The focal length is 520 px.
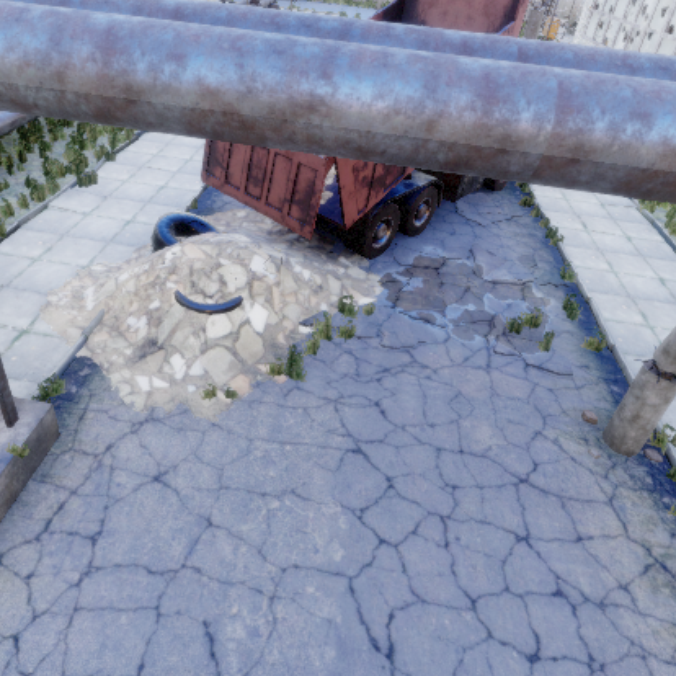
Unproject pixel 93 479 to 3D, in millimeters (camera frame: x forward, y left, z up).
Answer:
(6525, 3003, -1683)

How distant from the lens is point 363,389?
830 cm

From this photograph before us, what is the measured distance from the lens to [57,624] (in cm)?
535

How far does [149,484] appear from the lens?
6.59 meters

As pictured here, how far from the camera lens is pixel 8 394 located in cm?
597

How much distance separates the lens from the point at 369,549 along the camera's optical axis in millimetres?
6392

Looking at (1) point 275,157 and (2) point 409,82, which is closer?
(2) point 409,82

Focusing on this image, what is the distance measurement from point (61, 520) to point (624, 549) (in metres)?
6.61

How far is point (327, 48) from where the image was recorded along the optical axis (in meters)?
2.39

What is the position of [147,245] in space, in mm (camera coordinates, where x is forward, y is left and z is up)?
(10527, 3986, 1959)

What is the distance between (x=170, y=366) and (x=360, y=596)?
13.6 ft

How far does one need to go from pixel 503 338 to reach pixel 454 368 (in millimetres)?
1406

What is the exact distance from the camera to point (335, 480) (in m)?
7.00

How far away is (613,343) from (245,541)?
7.30 meters

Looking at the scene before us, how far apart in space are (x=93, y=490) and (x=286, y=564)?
2.46 metres

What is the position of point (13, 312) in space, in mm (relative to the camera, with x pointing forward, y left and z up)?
(8516, 5475, 453)

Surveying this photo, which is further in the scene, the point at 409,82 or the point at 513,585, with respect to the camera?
the point at 513,585

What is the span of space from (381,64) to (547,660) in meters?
5.91

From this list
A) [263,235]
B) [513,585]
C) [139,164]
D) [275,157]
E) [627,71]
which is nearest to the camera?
[627,71]

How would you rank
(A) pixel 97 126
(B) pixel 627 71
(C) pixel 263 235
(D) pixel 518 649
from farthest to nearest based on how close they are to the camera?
(A) pixel 97 126 → (C) pixel 263 235 → (D) pixel 518 649 → (B) pixel 627 71

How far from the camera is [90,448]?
6836 millimetres

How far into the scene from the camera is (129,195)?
12279 mm

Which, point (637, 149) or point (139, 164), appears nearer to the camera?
point (637, 149)
